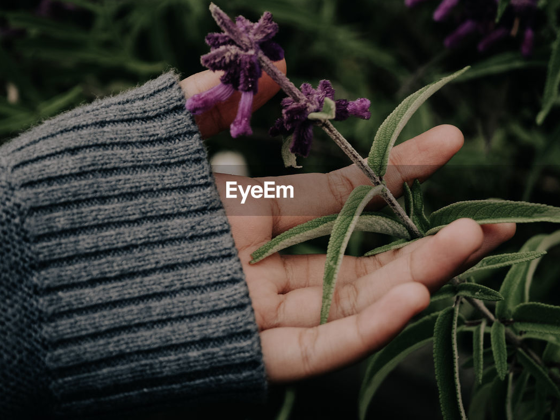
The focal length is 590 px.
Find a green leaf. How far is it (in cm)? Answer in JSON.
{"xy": [504, 213], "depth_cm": 20.5}
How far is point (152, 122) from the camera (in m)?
0.243
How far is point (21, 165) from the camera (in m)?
0.223
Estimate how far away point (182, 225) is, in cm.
23.4
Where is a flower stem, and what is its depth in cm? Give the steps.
Pixel: (339, 142)
Edges: (259, 53), (421, 237)
Size in the image = √((421 - 259)² + (237 - 53)²) = 245 px
Real size ≈ 8.6 cm
Depth = focal length · real size / size in the image = 590 · 8.6 / 245 = 20.7 cm
